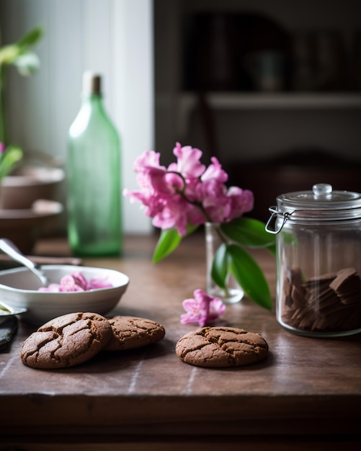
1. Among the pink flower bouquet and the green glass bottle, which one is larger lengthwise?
green glass bottle
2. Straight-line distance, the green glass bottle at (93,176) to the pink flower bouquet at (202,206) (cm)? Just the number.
35.2
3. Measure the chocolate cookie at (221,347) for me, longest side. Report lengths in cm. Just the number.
8.2
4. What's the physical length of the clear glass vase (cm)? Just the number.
9.3
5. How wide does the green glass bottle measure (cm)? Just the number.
7.1
